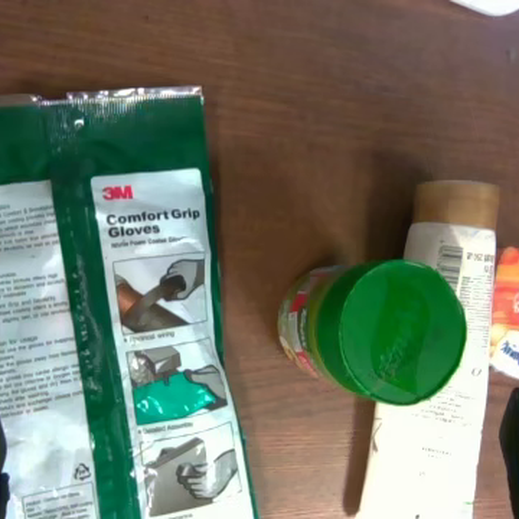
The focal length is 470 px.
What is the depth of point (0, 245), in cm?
23.6
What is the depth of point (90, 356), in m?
0.241
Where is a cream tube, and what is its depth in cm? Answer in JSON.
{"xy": [421, 470], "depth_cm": 27.6}
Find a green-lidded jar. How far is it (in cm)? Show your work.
Position in the image: (371, 316)
Edges: (371, 263), (371, 398)
Size in the image = 398 - 263 = 135 px
Physical size ≈ 5.9 cm
Distance = focal length × physical size / size in the image = 470 × 5.9 / 135 = 20.5 cm
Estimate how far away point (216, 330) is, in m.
0.262
